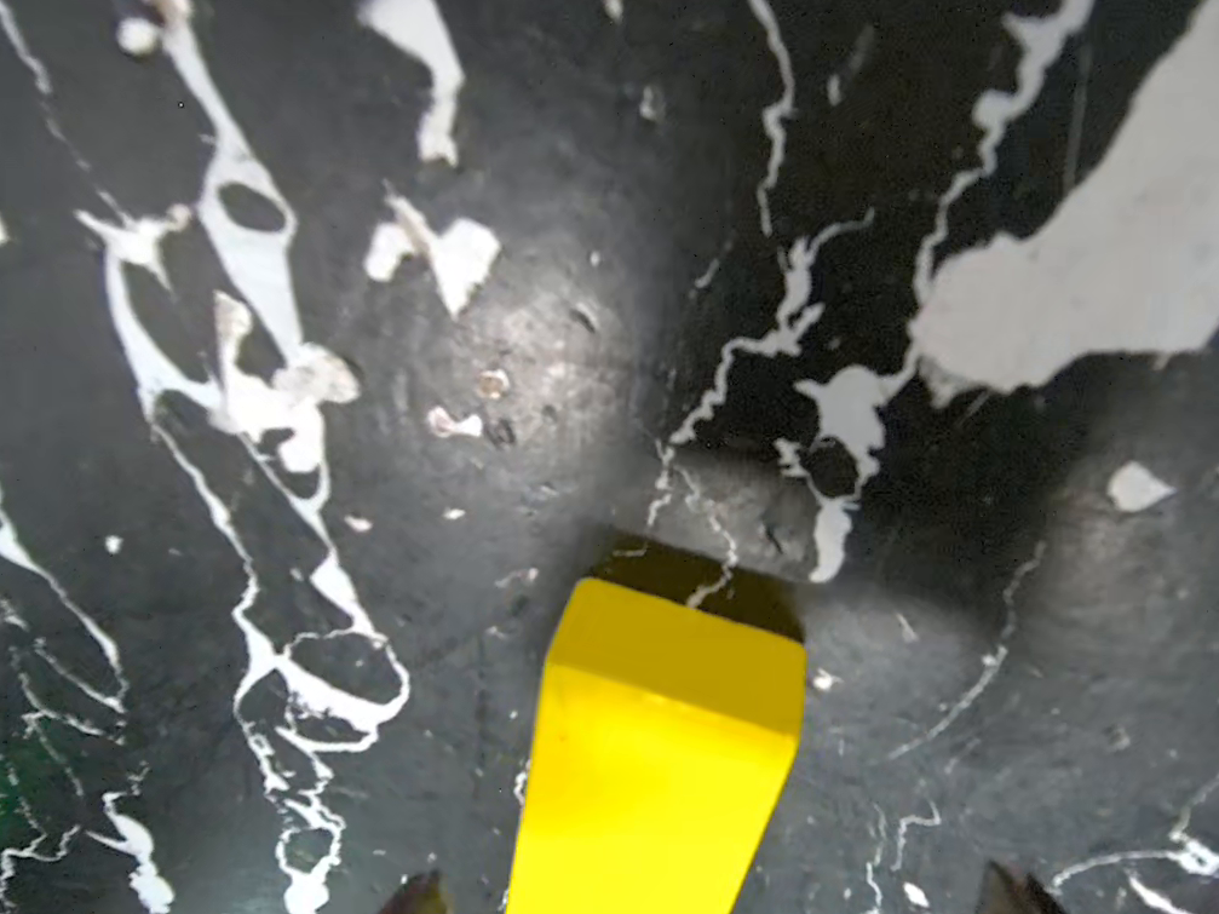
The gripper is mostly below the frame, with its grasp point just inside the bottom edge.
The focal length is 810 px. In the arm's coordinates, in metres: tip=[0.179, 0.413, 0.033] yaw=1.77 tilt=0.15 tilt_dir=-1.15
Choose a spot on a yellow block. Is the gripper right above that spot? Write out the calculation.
Yellow block: at (656, 794)
Spot straight below the gripper: (738, 857)
Error right in the image ≈ -0.010 m
Error up in the image ≈ 0.009 m
Image right, in the arm's axes = (cos(yaw), sin(yaw)) = (cos(1.77), sin(1.77)) = (-0.198, 0.980)
Image up, in the arm's axes = (-sin(yaw), cos(yaw)) = (-0.980, -0.198)
Move = error right × image right + error up × image up = -0.010 × (-0.198, 0.980) + 0.009 × (-0.980, -0.198) = (-0.007, -0.012) m
Target = tip + move = (0.179, 0.413) + (-0.007, -0.012) = (0.172, 0.401) m
Length of the move = √((-0.007)² + (-0.012)²) = 0.014 m
Lined up (within 0.02 m)? 0.014 < 0.02, so yes
